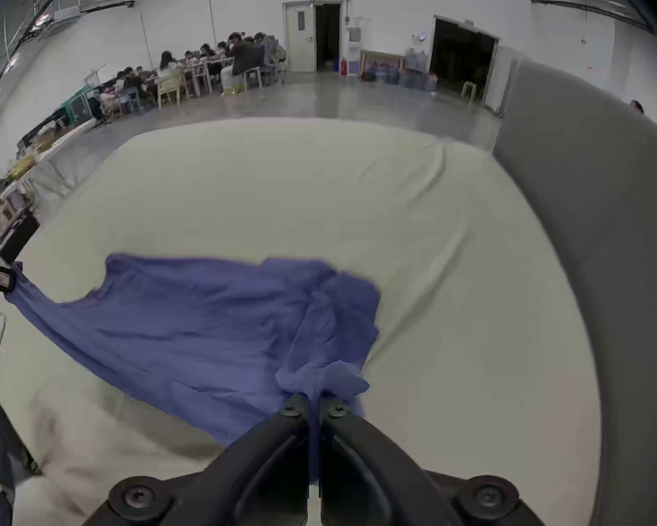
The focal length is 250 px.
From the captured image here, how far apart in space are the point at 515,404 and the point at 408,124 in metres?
3.122

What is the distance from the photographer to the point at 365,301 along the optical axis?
378mm

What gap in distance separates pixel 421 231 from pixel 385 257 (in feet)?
0.409

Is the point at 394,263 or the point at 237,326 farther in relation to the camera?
the point at 394,263

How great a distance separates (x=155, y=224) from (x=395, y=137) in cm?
87.8

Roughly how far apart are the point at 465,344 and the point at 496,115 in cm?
653.4

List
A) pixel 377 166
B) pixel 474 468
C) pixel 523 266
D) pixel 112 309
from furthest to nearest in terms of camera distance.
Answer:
pixel 377 166
pixel 523 266
pixel 112 309
pixel 474 468

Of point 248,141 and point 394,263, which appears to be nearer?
point 394,263

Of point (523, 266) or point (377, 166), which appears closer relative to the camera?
point (523, 266)

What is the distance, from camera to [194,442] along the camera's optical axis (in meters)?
0.236

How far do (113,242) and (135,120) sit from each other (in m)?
5.337

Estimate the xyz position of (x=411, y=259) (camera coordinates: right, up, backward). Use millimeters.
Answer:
(159, 8, -457)

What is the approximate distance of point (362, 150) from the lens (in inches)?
30.17

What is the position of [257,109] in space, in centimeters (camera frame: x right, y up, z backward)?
(-89.3, 207.3, -282.8)

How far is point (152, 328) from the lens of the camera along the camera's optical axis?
30.7 centimetres

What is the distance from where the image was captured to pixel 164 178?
2.189ft

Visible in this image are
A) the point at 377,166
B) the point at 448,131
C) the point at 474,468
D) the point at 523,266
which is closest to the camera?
the point at 474,468

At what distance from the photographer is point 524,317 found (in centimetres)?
38.0

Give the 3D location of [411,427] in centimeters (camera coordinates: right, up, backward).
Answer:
(11.5, -21.4, -26.8)

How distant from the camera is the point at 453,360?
330 millimetres

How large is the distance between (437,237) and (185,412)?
0.554 m

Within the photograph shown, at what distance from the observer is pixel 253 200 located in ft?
1.855

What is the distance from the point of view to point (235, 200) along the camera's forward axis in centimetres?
56.8
